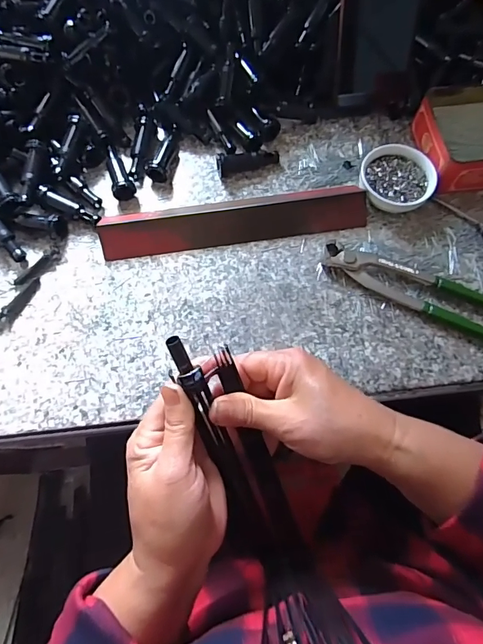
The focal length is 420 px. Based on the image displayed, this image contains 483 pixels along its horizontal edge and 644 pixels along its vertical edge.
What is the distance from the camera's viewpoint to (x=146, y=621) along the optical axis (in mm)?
277

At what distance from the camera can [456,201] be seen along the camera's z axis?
431mm

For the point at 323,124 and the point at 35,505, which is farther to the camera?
the point at 35,505

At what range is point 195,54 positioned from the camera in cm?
44.8

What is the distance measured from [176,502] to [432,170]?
375mm

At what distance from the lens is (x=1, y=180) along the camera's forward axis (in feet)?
1.339

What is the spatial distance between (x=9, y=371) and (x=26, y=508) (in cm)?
85.7

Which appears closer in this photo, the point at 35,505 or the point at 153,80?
the point at 153,80

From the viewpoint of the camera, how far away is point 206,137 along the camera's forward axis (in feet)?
1.474

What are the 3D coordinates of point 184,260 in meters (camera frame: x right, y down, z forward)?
(-0.056, -0.062, 0.412)

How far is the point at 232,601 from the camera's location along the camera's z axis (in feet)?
1.197

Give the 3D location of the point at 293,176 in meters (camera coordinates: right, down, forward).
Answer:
(0.055, -0.157, 0.442)

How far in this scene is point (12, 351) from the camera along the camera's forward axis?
38.6 cm

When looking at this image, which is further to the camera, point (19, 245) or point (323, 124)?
point (323, 124)

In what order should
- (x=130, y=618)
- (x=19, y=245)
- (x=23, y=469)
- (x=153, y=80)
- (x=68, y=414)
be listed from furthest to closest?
(x=23, y=469), (x=153, y=80), (x=19, y=245), (x=68, y=414), (x=130, y=618)

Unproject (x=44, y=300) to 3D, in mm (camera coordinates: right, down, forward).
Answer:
(-185, -22, 400)

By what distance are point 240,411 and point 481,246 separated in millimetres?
299

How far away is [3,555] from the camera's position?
41.63 inches

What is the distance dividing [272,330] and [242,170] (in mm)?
182

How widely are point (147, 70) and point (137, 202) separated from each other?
16.1 centimetres

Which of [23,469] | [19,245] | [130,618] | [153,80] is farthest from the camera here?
[23,469]

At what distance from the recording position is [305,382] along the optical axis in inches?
11.41

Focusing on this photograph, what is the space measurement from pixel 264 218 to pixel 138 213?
133mm
